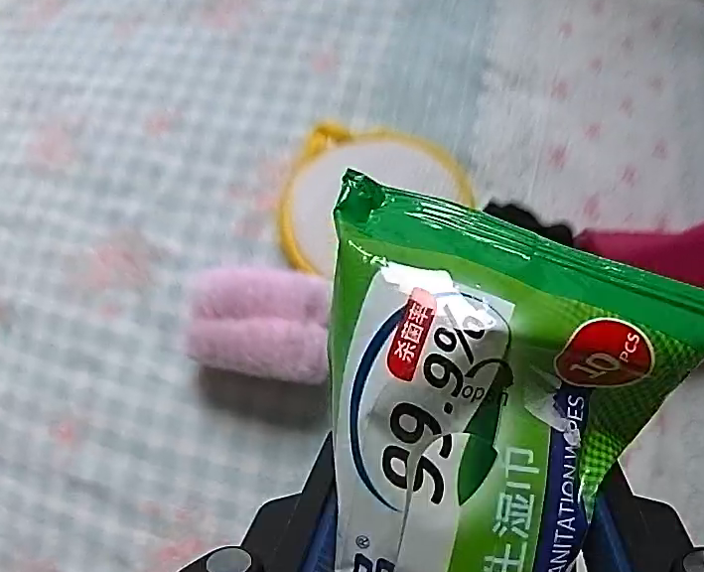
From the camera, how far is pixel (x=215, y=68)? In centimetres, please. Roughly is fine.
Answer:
39 cm.
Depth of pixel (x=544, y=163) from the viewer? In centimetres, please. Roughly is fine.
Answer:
Maybe 35 cm.
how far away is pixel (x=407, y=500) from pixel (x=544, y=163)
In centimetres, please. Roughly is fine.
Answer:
I get 30 cm.
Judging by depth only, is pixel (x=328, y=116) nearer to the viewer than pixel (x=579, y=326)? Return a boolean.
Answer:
False
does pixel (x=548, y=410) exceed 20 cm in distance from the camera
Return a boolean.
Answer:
False
